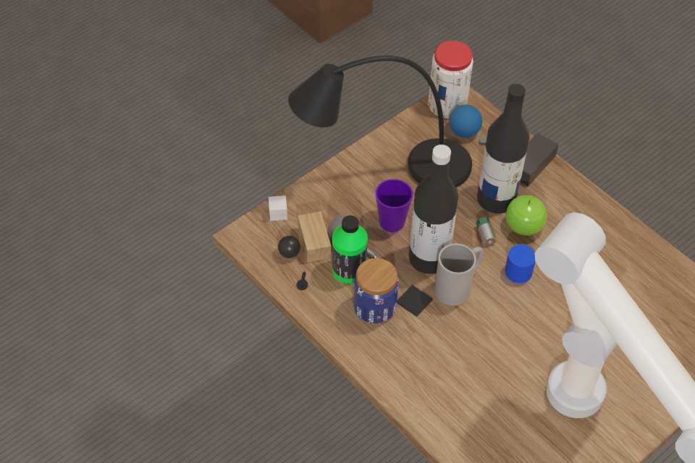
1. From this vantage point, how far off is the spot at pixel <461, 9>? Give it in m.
3.97
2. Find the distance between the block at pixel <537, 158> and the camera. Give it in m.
2.30
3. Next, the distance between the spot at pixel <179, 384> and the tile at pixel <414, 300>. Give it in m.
1.14
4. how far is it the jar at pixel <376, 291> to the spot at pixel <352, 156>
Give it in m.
0.41
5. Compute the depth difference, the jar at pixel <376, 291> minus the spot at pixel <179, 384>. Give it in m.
-1.06
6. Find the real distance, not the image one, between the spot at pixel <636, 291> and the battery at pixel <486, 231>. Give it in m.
0.29
